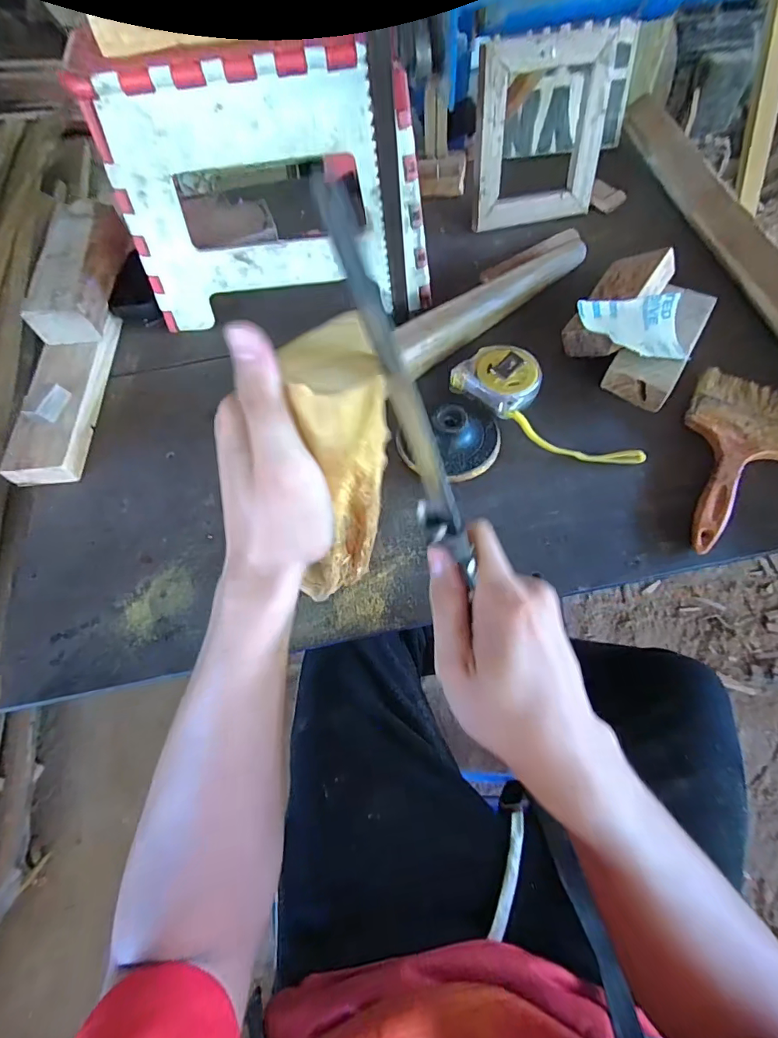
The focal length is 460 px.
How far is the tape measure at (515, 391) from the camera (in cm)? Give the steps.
Edge pixels: (470, 357), (637, 464)
Real span ~ 18.0 cm
Span in the image = sqrt((637 - 470)**2 + (464 - 357)**2) = 198 px
Distance = focal length * real span / span in the image = 460 * 18.0 / 198 = 41.8 cm
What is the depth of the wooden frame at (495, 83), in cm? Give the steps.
Edge pixels: (545, 32), (535, 224)
Real span ~ 21.2 cm
Span in the image = sqrt((545 - 535)**2 + (224 - 32)**2) = 192 px
Distance = focal length * real span / span in the image = 460 * 21.2 / 192 = 50.8 cm
